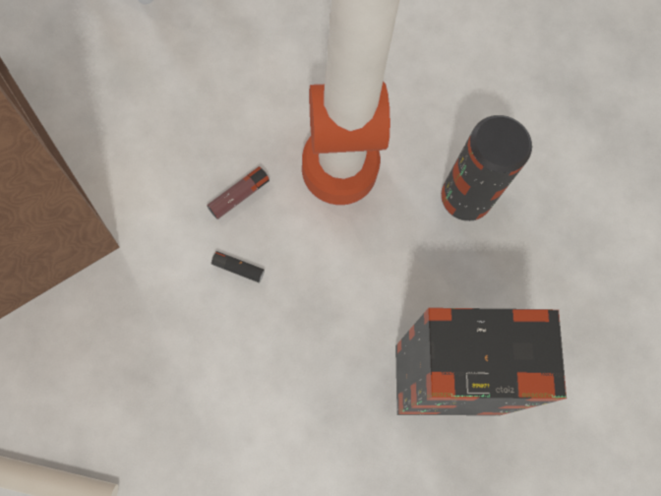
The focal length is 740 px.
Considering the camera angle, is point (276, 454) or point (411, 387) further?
point (276, 454)

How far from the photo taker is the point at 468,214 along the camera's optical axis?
716 millimetres

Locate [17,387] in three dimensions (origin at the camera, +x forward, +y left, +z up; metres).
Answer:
(0.670, 0.285, -0.127)

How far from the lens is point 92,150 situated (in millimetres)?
740

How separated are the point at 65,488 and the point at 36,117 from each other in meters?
0.355

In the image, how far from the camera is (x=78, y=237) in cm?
63.9

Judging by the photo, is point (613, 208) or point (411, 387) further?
point (613, 208)

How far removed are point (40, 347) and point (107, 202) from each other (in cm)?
15.2

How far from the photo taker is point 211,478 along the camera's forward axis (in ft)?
2.154

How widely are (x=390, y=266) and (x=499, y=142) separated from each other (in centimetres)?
17.0

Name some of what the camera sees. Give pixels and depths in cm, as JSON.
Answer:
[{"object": "battery", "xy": [238, 192], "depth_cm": 71.7}, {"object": "box", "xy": [480, 362], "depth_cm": 52.3}, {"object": "can", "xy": [486, 166], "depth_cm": 61.5}]

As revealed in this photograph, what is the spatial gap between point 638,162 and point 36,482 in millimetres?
654

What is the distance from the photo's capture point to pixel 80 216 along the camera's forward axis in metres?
0.607

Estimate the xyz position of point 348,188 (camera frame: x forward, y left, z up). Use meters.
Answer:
(0.705, -0.017, 0.057)

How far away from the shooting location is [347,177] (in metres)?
0.709

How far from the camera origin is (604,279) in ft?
2.394

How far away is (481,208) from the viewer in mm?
699

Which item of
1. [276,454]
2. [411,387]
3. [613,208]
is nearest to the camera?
[411,387]
